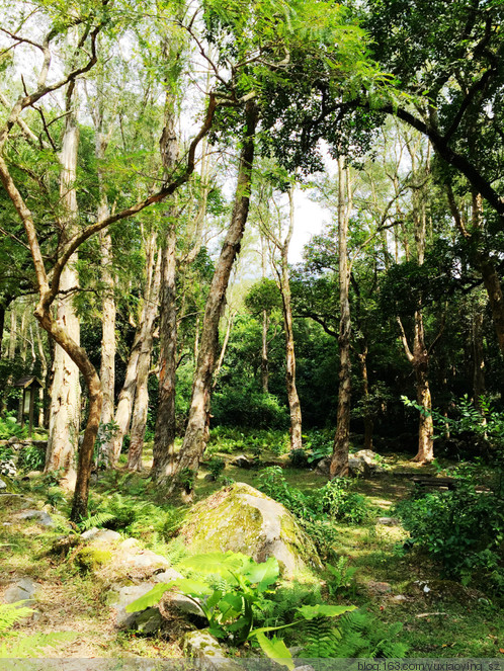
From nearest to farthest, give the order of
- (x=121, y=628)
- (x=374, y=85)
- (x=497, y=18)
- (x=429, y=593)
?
(x=121, y=628)
(x=429, y=593)
(x=374, y=85)
(x=497, y=18)

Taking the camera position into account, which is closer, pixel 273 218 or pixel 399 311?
pixel 399 311

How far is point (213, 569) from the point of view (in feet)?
10.5

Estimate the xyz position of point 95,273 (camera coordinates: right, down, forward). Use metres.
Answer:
(-2.93, -1.16, 7.86)

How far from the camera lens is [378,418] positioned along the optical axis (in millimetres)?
21104

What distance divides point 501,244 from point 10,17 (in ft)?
33.5

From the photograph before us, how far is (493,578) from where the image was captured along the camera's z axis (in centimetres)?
418

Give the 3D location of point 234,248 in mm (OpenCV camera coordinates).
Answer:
(-353, -1733, 8362)

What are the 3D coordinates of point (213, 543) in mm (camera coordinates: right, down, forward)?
(-468, 2502, 5032)

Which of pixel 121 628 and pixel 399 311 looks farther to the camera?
pixel 399 311

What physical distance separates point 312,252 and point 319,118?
9.00 meters

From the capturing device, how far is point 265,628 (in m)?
2.70

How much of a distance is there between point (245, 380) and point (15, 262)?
1924 centimetres

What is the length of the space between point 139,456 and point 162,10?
35.0 feet

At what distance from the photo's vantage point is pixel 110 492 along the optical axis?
26.3 feet

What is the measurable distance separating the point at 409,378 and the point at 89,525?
1821 centimetres

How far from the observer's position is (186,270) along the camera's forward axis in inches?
572

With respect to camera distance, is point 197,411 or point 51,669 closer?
point 51,669

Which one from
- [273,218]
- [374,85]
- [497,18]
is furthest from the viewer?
[273,218]

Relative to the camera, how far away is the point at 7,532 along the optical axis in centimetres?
497

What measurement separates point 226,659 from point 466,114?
9.82m

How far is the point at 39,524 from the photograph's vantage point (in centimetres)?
534

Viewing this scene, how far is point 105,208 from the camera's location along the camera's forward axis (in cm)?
1275
